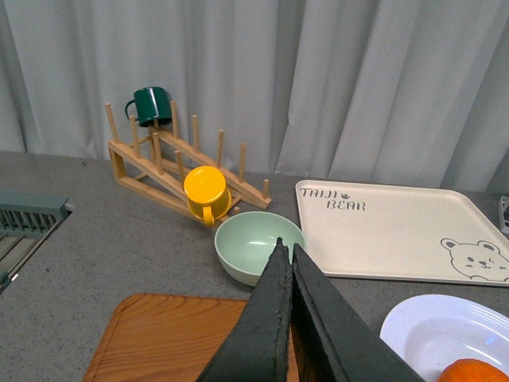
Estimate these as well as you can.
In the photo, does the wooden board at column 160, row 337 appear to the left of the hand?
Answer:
yes
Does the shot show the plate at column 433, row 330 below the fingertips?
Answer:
yes
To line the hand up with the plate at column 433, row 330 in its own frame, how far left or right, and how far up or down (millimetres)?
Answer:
right: 222mm, down: 287mm
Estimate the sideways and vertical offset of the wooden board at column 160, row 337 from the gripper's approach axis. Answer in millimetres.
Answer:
left: 123mm, down: 270mm
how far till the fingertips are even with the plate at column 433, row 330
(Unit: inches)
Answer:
7.3in
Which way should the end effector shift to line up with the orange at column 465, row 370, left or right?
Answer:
right
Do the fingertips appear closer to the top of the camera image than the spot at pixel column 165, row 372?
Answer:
yes
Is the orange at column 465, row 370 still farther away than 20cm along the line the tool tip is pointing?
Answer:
no
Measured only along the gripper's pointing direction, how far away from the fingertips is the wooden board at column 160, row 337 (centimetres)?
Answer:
16.4cm
